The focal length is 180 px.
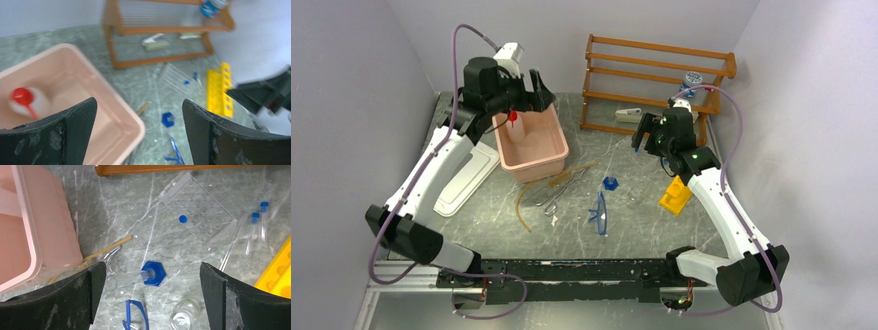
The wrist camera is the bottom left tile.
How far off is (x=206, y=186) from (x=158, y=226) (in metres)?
0.13

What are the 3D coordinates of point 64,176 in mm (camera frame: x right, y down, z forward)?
(-217, -191, 497)

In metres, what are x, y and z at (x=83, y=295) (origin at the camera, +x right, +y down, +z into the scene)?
(-0.037, 0.029, 0.111)

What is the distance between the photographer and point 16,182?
33.9 cm

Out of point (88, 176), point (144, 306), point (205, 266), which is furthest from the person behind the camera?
point (88, 176)

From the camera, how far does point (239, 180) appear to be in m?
0.34

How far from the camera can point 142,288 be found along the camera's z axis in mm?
398

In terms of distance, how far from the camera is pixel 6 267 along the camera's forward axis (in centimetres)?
45.6

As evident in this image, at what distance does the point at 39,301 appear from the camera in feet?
0.25

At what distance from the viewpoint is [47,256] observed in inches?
13.23

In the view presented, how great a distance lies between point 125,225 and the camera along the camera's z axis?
422mm

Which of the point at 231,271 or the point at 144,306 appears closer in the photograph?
the point at 231,271

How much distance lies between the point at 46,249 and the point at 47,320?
30.0cm

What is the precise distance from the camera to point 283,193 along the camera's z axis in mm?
307

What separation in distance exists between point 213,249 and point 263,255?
0.09m

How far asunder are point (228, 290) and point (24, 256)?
1.813ft

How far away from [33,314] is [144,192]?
14.69 inches

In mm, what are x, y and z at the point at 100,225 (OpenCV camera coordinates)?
(-108, -53, 447)

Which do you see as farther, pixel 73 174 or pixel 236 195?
pixel 73 174

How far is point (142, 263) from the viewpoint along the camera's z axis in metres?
0.40

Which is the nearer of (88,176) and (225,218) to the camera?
(225,218)

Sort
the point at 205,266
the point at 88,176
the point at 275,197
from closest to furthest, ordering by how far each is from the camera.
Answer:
the point at 205,266 < the point at 275,197 < the point at 88,176

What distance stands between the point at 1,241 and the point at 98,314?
0.30 metres
